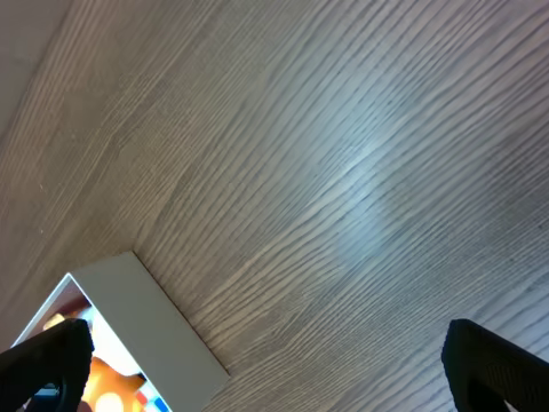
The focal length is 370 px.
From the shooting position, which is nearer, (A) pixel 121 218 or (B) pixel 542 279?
(B) pixel 542 279

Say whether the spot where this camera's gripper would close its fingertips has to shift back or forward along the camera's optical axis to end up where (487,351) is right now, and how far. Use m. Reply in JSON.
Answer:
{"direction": "back", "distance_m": 0.017}

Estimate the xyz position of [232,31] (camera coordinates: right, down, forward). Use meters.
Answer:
(-0.042, -0.174, 0.367)

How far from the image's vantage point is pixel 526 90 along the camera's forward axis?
11.35 inches

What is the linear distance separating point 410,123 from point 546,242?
0.14 metres

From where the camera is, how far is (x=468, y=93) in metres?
0.30

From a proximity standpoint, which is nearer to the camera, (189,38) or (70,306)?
(189,38)

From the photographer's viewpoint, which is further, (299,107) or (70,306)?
(70,306)

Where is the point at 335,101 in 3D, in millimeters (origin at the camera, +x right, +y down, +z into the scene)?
(56, -96, 341)

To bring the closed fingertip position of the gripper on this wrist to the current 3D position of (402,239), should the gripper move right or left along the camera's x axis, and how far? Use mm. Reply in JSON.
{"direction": "right", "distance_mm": 117}

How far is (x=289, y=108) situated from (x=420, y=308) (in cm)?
22.0

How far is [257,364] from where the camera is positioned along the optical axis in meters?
0.41

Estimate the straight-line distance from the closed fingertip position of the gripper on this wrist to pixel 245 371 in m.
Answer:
0.35

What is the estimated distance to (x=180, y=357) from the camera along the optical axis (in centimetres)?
39.7

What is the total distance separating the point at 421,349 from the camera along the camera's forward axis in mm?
343

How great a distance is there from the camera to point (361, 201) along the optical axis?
34.4 centimetres

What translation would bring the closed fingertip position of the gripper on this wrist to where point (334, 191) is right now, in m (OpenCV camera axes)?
(0.060, -0.048, 0.257)

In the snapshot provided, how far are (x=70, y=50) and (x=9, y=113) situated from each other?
14.2 cm

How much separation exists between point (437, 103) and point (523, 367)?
283 millimetres

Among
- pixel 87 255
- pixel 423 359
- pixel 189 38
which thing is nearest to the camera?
pixel 423 359

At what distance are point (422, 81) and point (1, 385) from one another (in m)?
0.33

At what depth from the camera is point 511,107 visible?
29.3 cm

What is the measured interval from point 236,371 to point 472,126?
34.4 centimetres

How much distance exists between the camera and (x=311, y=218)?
14.31 inches

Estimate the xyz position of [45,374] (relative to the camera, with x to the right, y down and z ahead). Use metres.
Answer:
(-0.048, 0.036, 0.076)

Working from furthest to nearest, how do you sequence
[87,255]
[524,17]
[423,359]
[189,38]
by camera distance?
[87,255]
[189,38]
[423,359]
[524,17]

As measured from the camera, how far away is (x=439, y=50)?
30.6cm
